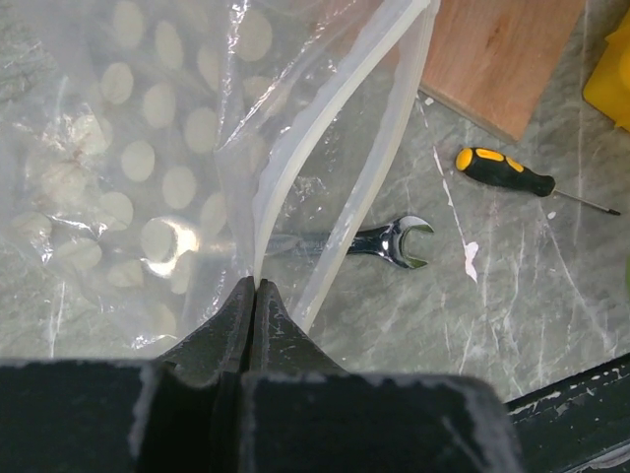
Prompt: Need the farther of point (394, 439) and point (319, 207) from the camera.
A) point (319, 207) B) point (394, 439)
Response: A

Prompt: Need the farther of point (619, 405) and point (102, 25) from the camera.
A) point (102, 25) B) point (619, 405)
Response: B

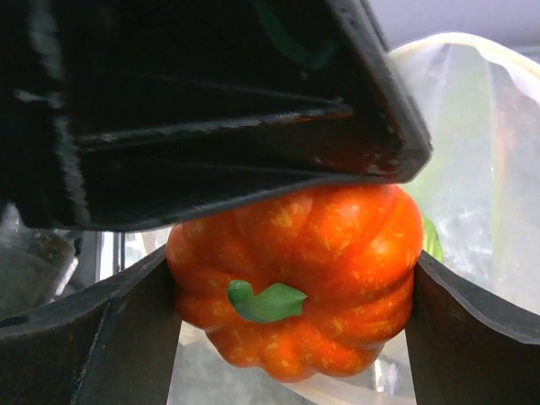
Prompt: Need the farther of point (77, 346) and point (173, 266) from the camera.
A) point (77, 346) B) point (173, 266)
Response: B

